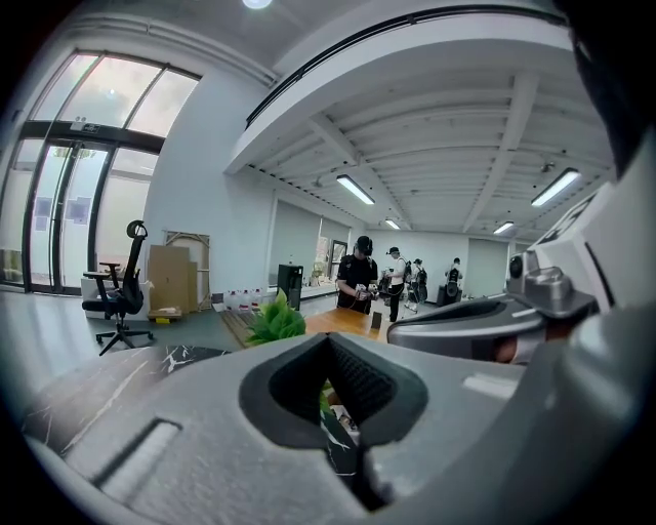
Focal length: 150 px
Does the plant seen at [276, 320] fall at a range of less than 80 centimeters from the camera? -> yes
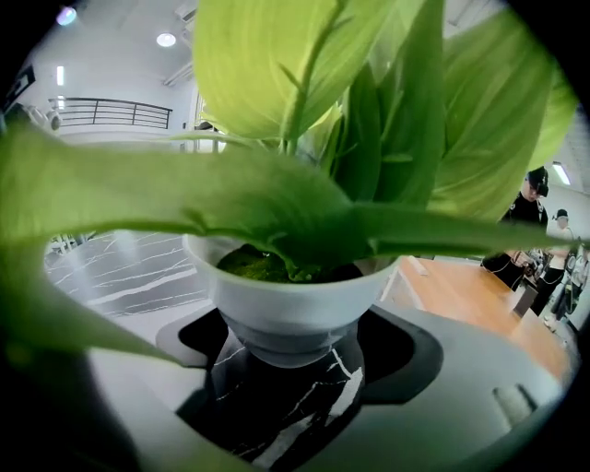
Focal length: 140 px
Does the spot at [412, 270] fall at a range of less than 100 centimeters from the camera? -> yes
